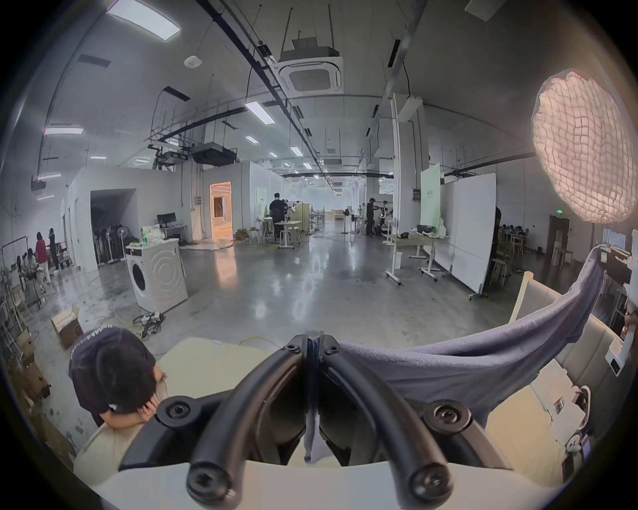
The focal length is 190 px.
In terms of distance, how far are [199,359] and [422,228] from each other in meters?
3.704

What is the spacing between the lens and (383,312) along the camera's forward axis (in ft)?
6.652

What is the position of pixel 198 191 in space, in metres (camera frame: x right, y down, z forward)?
(-4.621, -2.480, 6.027)

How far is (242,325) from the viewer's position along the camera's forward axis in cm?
176.3

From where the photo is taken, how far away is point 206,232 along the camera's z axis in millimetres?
6540

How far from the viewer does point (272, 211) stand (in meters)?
5.933

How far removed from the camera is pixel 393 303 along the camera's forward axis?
220.6 cm

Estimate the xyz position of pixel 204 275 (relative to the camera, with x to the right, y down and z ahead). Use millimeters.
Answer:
(-2173, 370, 3144)

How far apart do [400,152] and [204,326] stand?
6.233m

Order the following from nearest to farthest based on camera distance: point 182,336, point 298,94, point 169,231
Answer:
point 182,336 < point 298,94 < point 169,231

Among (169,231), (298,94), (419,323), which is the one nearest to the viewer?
(419,323)

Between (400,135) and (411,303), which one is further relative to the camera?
(400,135)

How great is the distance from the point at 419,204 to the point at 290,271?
4.305m

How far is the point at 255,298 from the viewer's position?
2363 mm

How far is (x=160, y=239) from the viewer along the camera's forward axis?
5.844 ft

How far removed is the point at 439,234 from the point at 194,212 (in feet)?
24.948

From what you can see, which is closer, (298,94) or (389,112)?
(298,94)

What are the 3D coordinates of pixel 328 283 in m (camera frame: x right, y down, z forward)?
(0.152, 0.428, 2.912)

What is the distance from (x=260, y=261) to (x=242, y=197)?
11.408ft

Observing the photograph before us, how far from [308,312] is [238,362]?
4.538 ft

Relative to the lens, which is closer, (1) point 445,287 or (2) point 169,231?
(1) point 445,287

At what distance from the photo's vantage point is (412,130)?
4.573m

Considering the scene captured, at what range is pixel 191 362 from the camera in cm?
66.6
